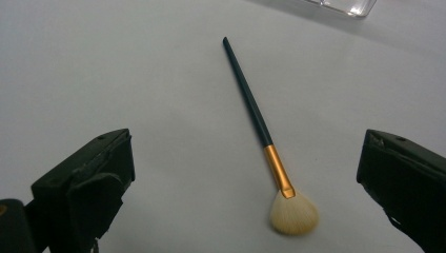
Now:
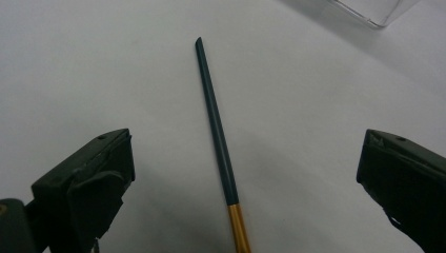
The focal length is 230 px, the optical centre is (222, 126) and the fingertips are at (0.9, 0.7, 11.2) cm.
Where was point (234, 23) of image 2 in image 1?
[250, 27]
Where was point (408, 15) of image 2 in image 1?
[381, 9]
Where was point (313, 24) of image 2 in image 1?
[311, 22]
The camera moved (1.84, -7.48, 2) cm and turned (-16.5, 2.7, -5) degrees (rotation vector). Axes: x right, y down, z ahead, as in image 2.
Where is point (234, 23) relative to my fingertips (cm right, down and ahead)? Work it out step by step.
Same point in image 1: (250, 27)
Lens distortion: small
With the camera's turn undone = (250, 27) rotated by (16.5, -2.7, 5) degrees = (257, -61)
Disparity in y = -61 - 23 = -84 px
Pixels from centre = -61 - 126 = -187 px
Depth = (focal length × move down - pixels from centre × move ahead) / disparity = (230 × (-7.48) - (-187) × 2) / (-84) = (-1720.4 - (-374)) / (-84) = -1346.4 / (-84) = 16.0 cm
Right of the camera = (x - centre x) × depth / focal length = (234 - 222) × 16.0 / 230 = 0.8 cm
Down from the camera = (y - centre y) × depth / focal length = (23 - 126) × 16.0 / 230 = -7.2 cm
Offset = (right, down, depth) - fingertips = (0.8, -7.2, 16.0) - (0.9, 0.7, 11.2) = (-0.1, -7.9, 4.8) cm
Between the fingers? no
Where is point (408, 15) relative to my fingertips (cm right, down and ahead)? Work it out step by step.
Same point in image 1: (381, 9)
Lens distortion: small
With the camera's turn undone = (381, 9) rotated by (16.5, -2.7, 5) degrees = (411, -67)
Disparity in y = -67 - 15 = -82 px
Pixels from centre = -67 - 126 = -193 px
Depth = (focal length × move down - pixels from centre × move ahead) / disparity = (230 × (-7.48) - (-193) × 2) / (-82) = (-1720.4 - (-386)) / (-82) = -1334.4 / (-82) = 16.3 cm
Right of the camera ≈ 13.4 cm
Down from the camera ≈ -7.9 cm
Offset = (right, down, depth) - fingertips = (13.4, -7.9, 16.3) - (0.9, 0.7, 11.2) = (12.5, -8.6, 5.1) cm
Between the fingers? no
